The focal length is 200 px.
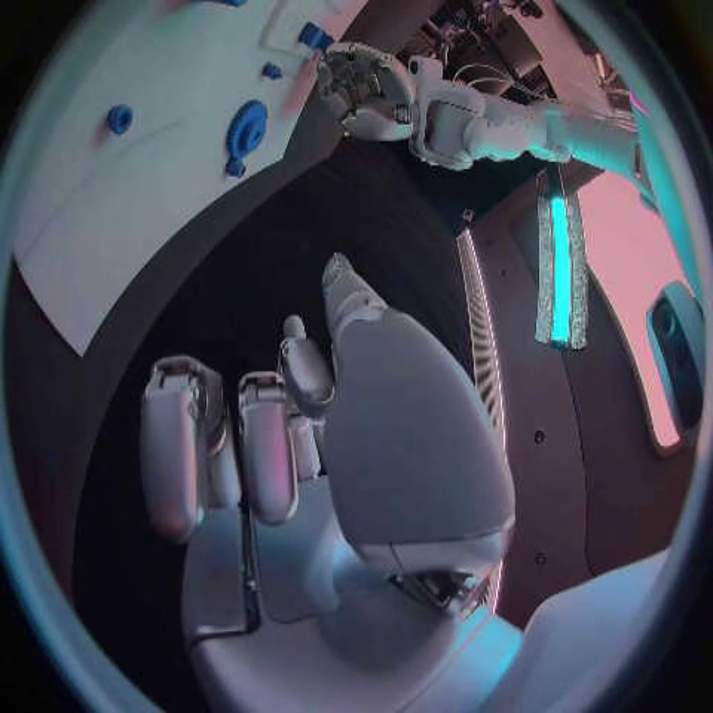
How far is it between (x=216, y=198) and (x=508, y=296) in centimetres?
209.4

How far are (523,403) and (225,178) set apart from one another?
1.706m

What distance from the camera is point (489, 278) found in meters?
1.742

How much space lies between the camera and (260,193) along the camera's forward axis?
338 mm

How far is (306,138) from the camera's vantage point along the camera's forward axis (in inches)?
13.52

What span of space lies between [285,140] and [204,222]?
0.613ft

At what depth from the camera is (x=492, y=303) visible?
160.7 cm

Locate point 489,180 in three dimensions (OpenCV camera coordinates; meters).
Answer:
(1.792, -1.830, 1.843)

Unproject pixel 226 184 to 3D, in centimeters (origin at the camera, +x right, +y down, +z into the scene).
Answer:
(-17.0, -18.7, 20.3)

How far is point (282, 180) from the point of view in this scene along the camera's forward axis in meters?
0.399

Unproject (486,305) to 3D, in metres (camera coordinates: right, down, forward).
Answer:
(1.316, -0.399, 1.666)

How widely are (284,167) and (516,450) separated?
5.390 ft

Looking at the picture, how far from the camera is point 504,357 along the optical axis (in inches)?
52.43

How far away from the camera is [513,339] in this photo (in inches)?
51.86

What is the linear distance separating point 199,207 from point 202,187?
24 millimetres

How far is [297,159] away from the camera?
0.390 meters

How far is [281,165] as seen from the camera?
0.335 m
